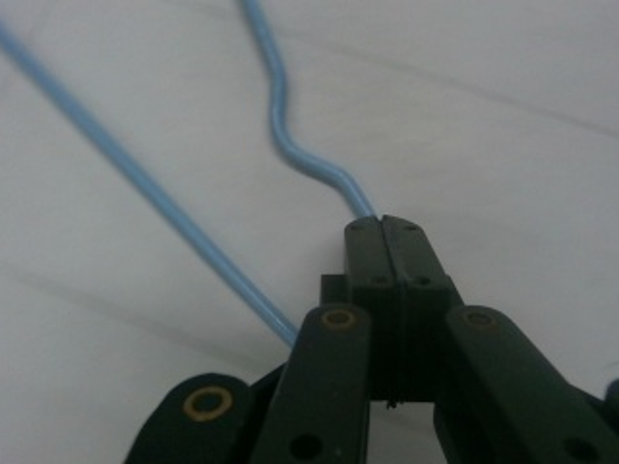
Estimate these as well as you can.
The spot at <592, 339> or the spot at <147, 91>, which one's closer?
spot at <592, 339>
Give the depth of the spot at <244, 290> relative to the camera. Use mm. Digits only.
110
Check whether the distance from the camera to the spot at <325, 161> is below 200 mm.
Yes
